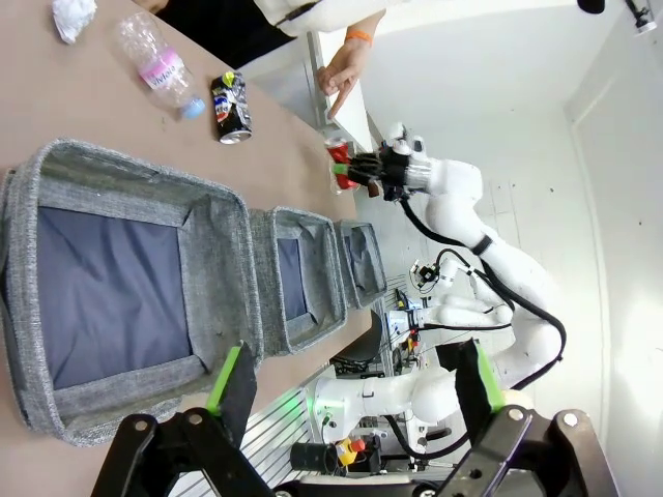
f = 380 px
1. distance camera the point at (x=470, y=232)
77 cm
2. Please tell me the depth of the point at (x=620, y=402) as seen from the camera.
274 cm
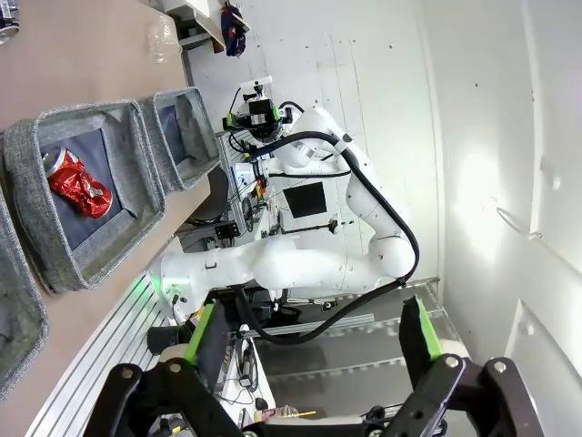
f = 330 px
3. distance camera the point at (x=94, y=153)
47 cm
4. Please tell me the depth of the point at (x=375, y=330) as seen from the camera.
361 cm
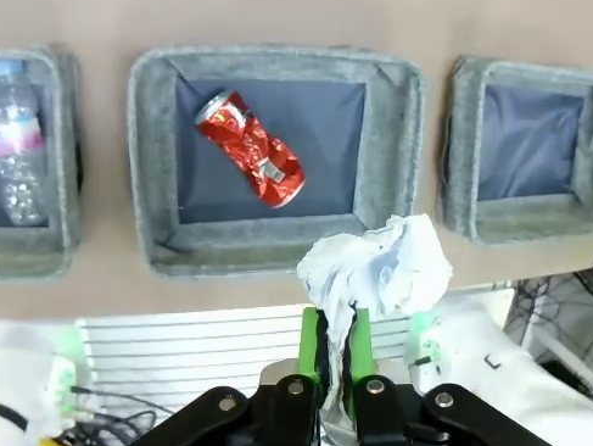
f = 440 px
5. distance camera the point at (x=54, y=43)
38 cm
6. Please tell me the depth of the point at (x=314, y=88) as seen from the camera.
47 cm
